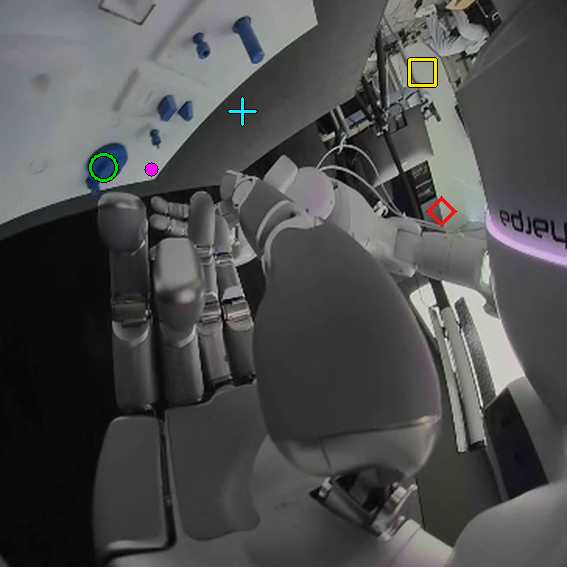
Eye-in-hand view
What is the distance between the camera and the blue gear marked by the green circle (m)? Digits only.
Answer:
0.198
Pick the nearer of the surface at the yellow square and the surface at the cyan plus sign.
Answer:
surface at the cyan plus sign
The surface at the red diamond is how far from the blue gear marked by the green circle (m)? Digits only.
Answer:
3.628
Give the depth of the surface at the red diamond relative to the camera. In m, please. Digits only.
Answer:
2.583
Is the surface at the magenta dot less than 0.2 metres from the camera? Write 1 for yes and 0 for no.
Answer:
0
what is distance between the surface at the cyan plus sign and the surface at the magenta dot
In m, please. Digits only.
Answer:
0.199
